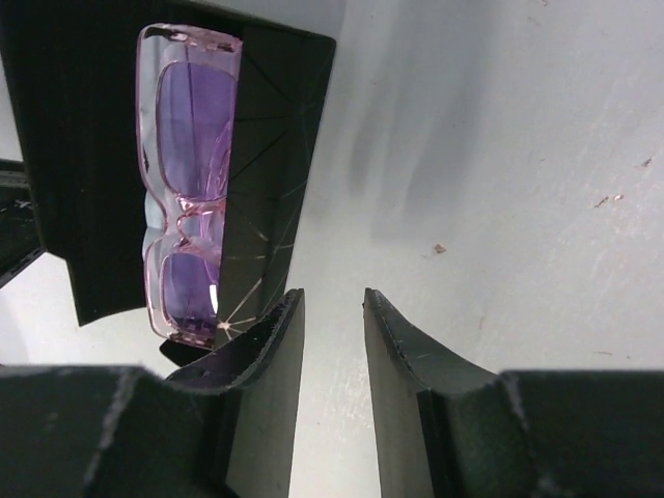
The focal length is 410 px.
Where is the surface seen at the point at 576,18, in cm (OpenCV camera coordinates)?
(6.8, -6.6, 11.3)

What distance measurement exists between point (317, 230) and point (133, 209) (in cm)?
8.6

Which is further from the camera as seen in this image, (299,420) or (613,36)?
(299,420)

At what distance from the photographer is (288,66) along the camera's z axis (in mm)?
124

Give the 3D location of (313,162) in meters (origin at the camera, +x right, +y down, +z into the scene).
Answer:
(-0.009, -0.036, 0.162)

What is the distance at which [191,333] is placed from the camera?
199mm

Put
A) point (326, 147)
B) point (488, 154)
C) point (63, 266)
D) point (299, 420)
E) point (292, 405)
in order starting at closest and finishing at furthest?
point (292, 405) < point (488, 154) < point (326, 147) < point (299, 420) < point (63, 266)

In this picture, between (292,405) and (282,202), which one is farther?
(282,202)

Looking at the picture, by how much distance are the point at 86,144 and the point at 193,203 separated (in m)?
0.052

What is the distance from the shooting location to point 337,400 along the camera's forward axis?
0.716 ft

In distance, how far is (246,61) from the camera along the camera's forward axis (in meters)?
0.120

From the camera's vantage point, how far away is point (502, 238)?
0.148m

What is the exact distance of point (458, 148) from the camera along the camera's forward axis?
14.0cm

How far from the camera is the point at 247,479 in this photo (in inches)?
2.67

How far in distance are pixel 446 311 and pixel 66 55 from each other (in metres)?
0.175

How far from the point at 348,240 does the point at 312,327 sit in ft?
0.177

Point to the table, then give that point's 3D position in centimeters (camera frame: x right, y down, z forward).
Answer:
(439,249), at (4.0, -0.1, 15.9)

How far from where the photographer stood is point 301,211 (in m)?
0.174

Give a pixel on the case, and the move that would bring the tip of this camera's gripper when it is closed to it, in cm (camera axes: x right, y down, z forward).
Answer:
(83, 156), offset (-10.3, -5.6, 1.6)
